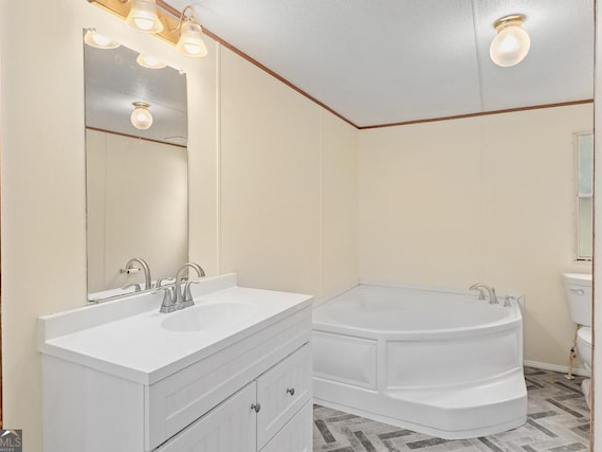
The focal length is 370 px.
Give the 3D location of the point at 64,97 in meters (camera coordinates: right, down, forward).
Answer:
(-0.84, -0.45, 1.29)

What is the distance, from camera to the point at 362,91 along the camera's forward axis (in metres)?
2.83

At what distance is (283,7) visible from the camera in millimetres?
1704

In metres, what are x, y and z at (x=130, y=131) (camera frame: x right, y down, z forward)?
(-0.73, -0.41, 1.57)

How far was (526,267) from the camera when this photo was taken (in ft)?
10.7

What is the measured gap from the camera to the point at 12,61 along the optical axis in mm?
1144

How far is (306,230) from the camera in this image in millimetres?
2929

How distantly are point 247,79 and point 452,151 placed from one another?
2191 millimetres

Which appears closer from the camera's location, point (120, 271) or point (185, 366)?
point (185, 366)

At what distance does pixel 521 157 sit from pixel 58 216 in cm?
346

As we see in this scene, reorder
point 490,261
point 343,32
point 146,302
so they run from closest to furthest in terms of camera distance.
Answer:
point 146,302 < point 343,32 < point 490,261

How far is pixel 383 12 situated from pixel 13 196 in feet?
5.56

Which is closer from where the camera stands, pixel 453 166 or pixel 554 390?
pixel 554 390

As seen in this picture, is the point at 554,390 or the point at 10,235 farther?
the point at 554,390

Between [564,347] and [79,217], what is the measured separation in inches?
145

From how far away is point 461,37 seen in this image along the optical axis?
6.57 feet

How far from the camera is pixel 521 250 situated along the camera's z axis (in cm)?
329

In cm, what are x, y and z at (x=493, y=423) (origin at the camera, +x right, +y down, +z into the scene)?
(118, 121, 228)

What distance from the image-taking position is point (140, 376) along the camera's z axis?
955mm

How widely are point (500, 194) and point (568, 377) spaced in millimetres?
1598

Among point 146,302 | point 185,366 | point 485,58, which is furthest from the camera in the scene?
point 485,58

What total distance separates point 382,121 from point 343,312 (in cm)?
190

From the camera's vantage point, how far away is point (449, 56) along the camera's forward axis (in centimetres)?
224
